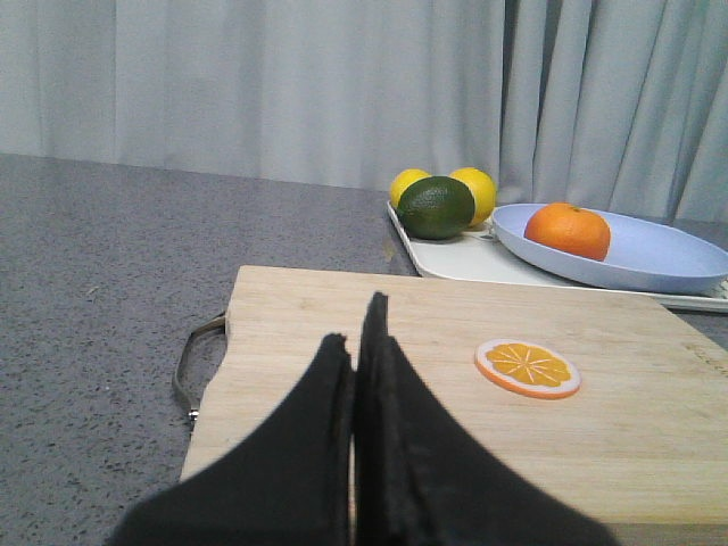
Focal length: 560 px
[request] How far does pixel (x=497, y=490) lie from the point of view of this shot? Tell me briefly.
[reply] Roughly 66 mm.
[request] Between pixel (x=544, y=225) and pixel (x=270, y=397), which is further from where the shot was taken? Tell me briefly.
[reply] Pixel (x=544, y=225) is the farther one.
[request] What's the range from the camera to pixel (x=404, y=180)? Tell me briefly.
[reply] About 640 mm.
